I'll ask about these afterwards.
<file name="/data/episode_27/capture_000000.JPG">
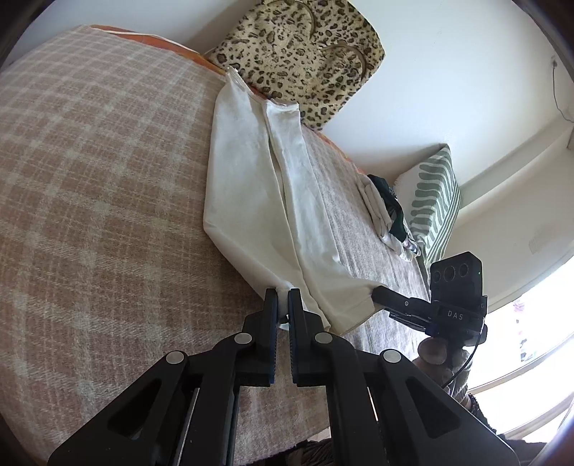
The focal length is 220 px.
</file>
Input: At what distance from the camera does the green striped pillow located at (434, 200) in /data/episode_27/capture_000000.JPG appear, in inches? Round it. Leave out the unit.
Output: 31
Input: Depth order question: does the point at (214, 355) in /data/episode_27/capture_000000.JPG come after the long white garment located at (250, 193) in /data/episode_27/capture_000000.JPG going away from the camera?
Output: No
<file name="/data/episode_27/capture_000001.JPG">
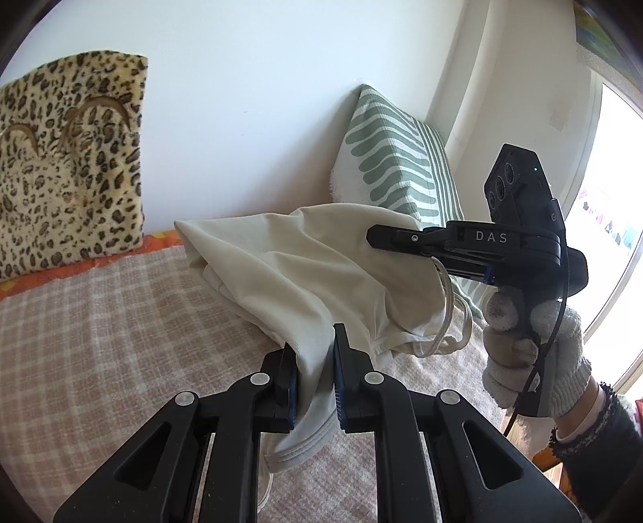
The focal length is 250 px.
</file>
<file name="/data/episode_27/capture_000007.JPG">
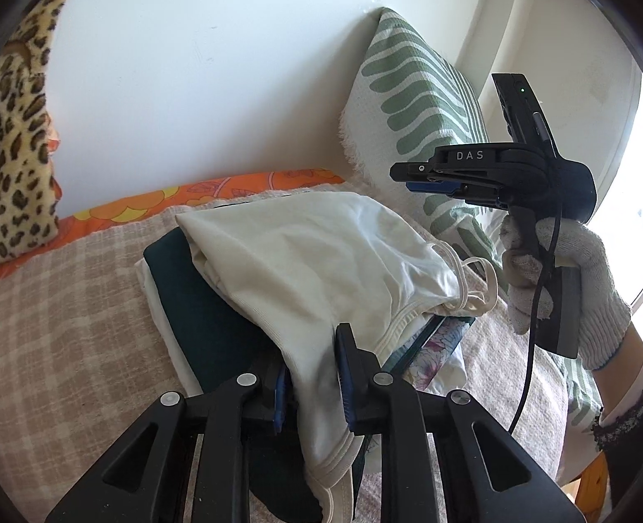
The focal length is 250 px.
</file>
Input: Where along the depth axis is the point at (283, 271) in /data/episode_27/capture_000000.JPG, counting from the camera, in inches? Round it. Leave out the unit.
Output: 8
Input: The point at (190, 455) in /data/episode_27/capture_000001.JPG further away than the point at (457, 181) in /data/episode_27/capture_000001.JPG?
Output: No
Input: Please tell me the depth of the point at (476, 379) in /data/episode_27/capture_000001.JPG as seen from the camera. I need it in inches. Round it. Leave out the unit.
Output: 13
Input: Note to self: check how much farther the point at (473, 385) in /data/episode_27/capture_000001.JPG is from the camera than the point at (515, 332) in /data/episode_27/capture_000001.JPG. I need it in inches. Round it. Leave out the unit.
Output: 7
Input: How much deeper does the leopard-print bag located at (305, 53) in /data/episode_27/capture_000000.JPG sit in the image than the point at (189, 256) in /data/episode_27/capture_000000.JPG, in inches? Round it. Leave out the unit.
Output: 10
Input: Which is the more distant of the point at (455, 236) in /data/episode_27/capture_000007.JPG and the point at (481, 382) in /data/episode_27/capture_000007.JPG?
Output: point at (455, 236) in /data/episode_27/capture_000007.JPG
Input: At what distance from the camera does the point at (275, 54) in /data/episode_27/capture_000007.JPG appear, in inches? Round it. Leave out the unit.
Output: 13
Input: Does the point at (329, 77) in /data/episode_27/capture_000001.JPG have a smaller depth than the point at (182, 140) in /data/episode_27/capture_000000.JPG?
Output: No
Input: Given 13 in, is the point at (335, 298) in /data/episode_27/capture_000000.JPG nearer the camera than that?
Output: Yes
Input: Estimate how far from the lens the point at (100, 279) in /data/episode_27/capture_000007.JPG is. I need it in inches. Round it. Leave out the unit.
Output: 6
